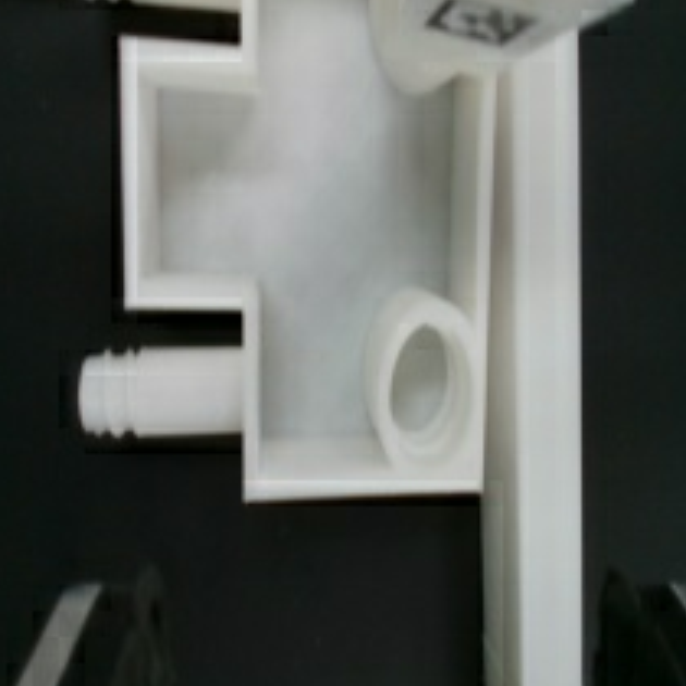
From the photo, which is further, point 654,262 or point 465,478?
point 654,262

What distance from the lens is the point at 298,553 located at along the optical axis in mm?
177

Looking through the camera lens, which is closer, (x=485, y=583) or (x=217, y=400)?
(x=217, y=400)

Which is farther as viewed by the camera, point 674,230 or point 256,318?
point 674,230

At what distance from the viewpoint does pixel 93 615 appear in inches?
2.92

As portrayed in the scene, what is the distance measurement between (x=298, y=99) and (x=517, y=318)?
0.08 m

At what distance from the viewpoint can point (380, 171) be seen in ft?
0.56

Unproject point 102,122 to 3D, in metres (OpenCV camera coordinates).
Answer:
(-0.073, -0.038, 0.159)

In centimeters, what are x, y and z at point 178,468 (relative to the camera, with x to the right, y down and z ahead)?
(-5.4, 2.3, 17.0)

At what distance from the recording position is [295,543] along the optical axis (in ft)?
0.58

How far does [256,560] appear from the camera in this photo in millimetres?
176

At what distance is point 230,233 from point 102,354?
0.147 feet

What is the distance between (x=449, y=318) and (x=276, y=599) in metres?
0.08

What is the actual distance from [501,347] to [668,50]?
0.296 feet

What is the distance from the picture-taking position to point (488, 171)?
0.497ft

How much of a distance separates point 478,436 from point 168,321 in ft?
0.33

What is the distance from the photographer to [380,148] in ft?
0.56

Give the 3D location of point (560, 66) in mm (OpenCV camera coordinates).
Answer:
(62, -44, 147)

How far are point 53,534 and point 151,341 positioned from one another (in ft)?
0.15

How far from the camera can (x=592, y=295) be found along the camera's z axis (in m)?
0.18

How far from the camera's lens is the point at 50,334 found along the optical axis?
0.16m
